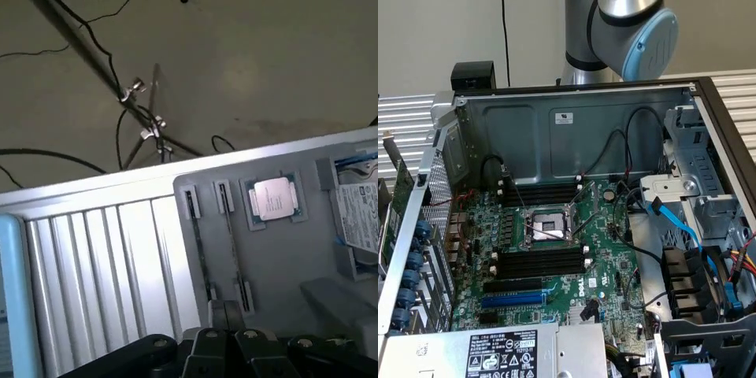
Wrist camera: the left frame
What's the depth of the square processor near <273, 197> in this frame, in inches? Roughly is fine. About 13 inches from the camera.
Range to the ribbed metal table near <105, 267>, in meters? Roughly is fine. The depth is 0.36 meters.
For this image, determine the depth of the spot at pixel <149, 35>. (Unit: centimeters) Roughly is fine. It's roughly 123 centimeters from the lens.
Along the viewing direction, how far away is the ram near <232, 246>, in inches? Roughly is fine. I'd estimate 13 inches.
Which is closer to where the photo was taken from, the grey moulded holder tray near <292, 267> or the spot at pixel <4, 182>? Closer: the grey moulded holder tray near <292, 267>
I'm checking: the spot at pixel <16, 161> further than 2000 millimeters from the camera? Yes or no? no
